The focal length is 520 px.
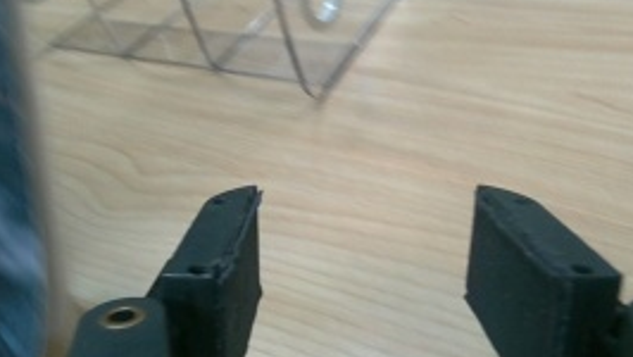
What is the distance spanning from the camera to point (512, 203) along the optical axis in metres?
0.090

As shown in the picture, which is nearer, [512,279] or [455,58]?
[512,279]

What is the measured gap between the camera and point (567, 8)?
0.295m

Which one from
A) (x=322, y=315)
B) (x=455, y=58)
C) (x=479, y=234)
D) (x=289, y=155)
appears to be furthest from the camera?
(x=455, y=58)

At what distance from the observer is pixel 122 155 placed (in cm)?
28.2

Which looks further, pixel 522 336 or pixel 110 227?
pixel 110 227

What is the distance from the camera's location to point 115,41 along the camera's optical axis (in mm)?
376

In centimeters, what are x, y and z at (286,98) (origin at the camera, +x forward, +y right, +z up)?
(28.7, -1.6, 4.4)

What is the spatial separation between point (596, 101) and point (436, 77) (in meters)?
0.077

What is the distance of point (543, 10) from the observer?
0.975ft

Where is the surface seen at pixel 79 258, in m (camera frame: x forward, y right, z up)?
(0.235, -0.107, -0.036)

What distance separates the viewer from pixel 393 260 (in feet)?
0.657

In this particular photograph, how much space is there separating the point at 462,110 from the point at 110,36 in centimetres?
26.8

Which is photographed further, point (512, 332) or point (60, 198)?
point (60, 198)

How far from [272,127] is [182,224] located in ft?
0.234

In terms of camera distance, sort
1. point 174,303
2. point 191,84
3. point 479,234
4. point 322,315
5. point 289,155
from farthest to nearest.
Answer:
point 191,84
point 289,155
point 322,315
point 479,234
point 174,303

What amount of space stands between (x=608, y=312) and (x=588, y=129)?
0.601ft

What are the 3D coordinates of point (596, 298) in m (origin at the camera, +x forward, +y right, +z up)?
(0.067, 0.037, -0.016)

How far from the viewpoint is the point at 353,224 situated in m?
0.217

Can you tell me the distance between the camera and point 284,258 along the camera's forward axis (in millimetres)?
211

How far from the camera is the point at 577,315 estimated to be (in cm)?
6.8

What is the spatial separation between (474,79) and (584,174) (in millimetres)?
80

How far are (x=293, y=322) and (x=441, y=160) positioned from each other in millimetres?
98
